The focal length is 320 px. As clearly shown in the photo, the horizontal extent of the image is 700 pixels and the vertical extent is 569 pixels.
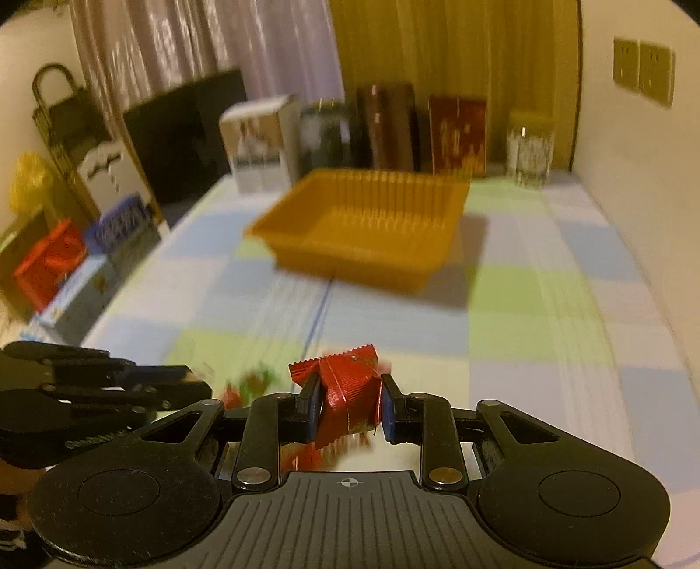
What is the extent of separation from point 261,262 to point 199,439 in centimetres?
43.5

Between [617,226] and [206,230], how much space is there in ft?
2.50

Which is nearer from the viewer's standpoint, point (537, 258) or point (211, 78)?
point (537, 258)

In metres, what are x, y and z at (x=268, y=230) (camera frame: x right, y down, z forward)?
(-0.119, -0.105, 0.460)

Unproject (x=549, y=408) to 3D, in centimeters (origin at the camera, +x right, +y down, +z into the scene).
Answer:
(18.5, 9.9, 25.4)

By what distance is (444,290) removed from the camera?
1.266 feet

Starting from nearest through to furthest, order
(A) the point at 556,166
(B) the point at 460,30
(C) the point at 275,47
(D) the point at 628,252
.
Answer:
1. (D) the point at 628,252
2. (B) the point at 460,30
3. (A) the point at 556,166
4. (C) the point at 275,47

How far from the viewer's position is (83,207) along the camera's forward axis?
1.03 meters

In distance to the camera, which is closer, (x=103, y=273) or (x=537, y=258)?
(x=537, y=258)

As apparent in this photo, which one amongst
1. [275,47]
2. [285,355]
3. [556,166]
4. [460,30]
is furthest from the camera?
[275,47]

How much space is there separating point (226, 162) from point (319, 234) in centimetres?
51.9

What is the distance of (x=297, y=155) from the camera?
61.6 centimetres

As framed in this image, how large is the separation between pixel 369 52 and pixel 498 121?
11.85 inches

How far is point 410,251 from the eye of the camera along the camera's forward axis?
1.479 feet

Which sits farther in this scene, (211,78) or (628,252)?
(211,78)

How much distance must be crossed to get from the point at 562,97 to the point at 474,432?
733 millimetres

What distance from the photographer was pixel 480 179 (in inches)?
23.01

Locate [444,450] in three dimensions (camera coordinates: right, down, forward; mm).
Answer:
(21, 33, 67)

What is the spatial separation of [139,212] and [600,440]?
47.49 inches

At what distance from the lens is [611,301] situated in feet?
1.07

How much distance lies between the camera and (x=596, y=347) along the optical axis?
28.6 cm

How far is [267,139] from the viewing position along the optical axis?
1.842 ft

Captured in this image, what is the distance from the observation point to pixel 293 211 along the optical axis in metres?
0.50
